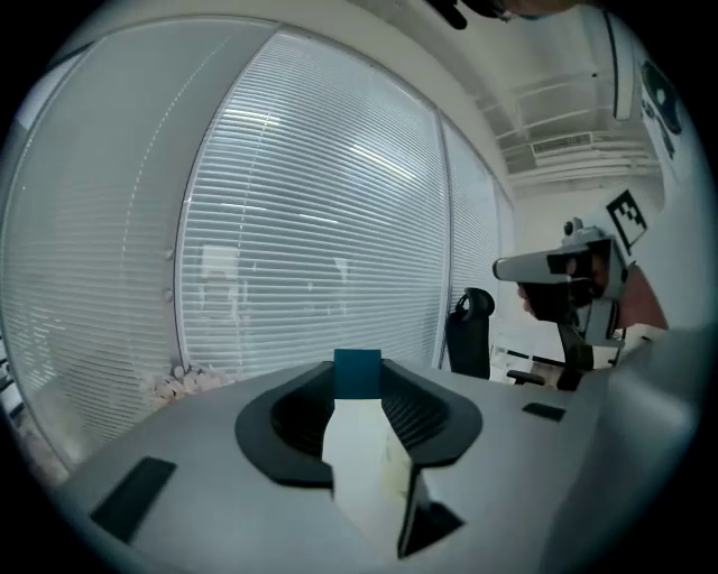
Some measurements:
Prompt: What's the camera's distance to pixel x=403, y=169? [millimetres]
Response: 648 millimeters

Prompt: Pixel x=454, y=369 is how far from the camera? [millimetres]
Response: 700 millimeters

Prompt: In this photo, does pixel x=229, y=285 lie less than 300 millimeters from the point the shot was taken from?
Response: No

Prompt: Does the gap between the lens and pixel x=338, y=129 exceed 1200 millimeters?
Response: No

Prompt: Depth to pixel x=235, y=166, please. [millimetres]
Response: 334 millimeters

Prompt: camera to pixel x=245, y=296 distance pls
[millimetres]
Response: 383 millimeters

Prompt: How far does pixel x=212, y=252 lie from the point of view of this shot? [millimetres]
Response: 333 millimeters

